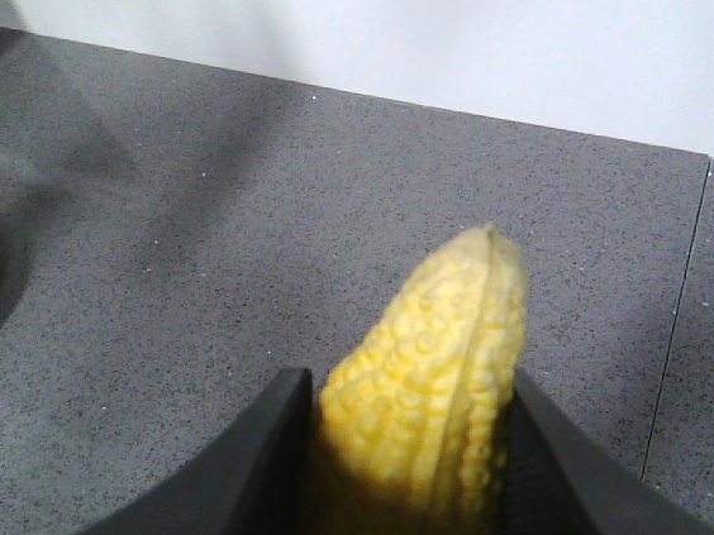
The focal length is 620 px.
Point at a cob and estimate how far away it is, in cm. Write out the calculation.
Position in the image: (403, 481)
Endpoints: (322, 394), (504, 418)
Size in the image = sqrt((504 - 322)^2 + (418 - 394)^2) = 184 px
Real size: about 3.3 cm
Depth = focal length * real size / size in the image = 620 * 3.3 / 184 = 11.1 cm
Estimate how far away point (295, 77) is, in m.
0.687
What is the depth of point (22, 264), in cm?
57.2
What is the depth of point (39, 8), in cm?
78.3
